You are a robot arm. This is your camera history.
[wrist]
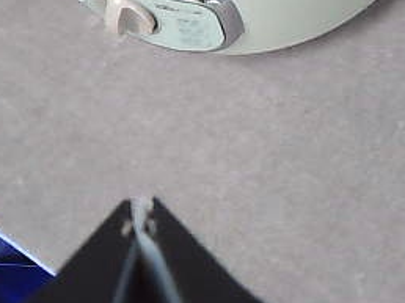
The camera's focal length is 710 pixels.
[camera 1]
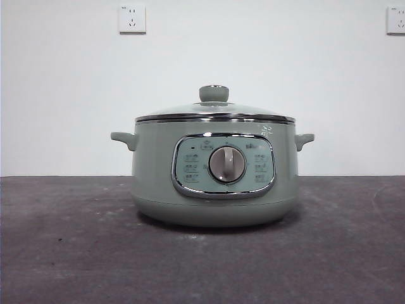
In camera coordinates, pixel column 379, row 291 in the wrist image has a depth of 42.7 cm.
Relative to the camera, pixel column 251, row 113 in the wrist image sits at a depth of 45.7 cm.
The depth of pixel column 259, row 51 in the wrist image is 42.5 cm.
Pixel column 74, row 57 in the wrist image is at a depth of 47.9 cm.
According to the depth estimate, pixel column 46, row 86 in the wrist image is 47.6 cm from the camera.
